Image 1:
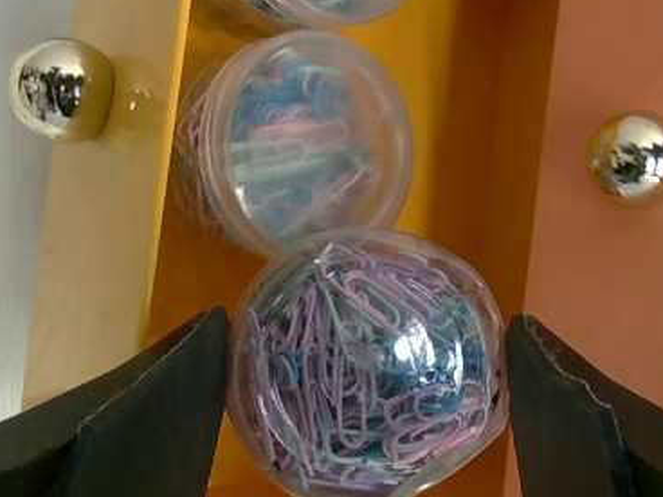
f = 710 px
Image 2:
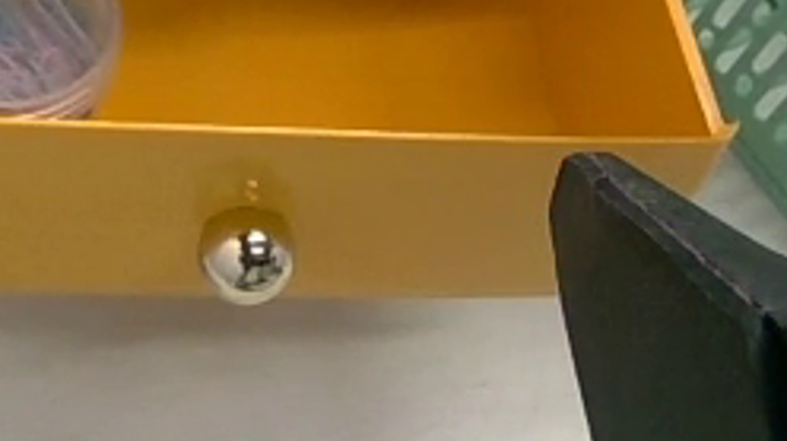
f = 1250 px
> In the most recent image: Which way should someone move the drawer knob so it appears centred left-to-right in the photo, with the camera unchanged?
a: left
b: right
b
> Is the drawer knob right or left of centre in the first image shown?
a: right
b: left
b
